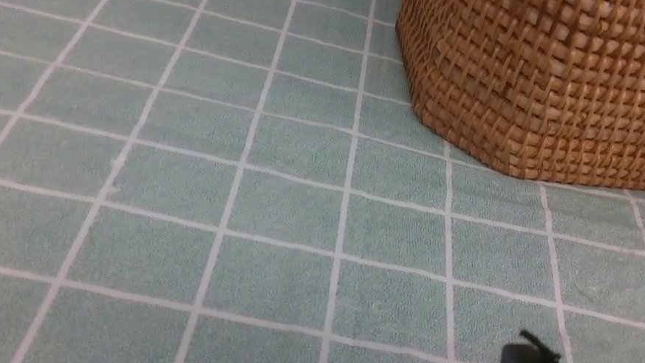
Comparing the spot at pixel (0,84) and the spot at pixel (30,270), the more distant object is the spot at pixel (0,84).
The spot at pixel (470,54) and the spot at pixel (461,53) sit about 0.5 centimetres from each other.
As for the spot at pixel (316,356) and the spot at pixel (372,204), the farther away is the spot at pixel (372,204).
